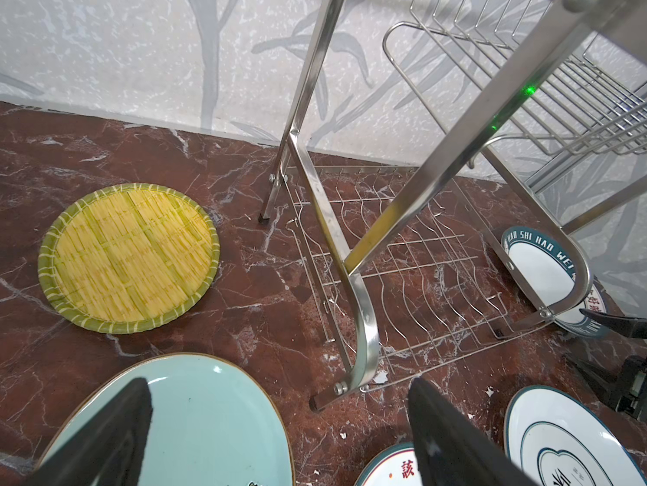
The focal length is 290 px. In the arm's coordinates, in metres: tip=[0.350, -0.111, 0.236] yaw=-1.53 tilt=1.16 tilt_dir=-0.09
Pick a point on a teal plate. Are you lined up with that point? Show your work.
Teal plate: pixel (216, 445)
Where the gripper would land if lowered vertically: (208, 452)
Error right in the picture ≈ 0.006 m
Error up in the picture ≈ 0.005 m
Picture right, in the arm's axes = (cos(yaw), sin(yaw)) = (cos(-1.53), sin(-1.53)) = (0.041, -0.999)
Picture up, in the arm's axes = (-sin(yaw), cos(yaw)) = (0.999, 0.041)
Move = error right × picture right + error up × picture up = 0.006 × (0.041, -0.999) + 0.005 × (0.999, 0.041) = (0.005, -0.006) m
Target = tip + move = (0.350, -0.111) + (0.005, -0.006) = (0.355, -0.117) m
Distance to move = √(0.005² + (-0.006)²) = 0.008 m
Lined up (within 0.02 m)? 0.008 < 0.02, so yes
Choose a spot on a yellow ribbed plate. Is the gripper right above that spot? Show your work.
Yellow ribbed plate: pixel (129, 253)
Where the gripper would land if lowered vertically: (208, 452)
Error right in the picture ≈ -0.116 m
Error up in the picture ≈ 0.173 m
Picture right, in the arm's axes = (cos(yaw), sin(yaw)) = (cos(-1.53), sin(-1.53)) = (0.041, -0.999)
Picture up, in the arm's axes = (-sin(yaw), cos(yaw)) = (0.999, 0.041)
Move = error right × picture right + error up × picture up = -0.116 × (0.041, -0.999) + 0.173 × (0.999, 0.041) = (0.168, 0.123) m
Target = tip + move = (0.350, -0.111) + (0.168, 0.123) = (0.518, 0.012) m
Distance to move = √(0.168² + 0.123²) = 0.208 m
Lined up (within 0.02 m)? 0.208 ≥ 0.02, so no
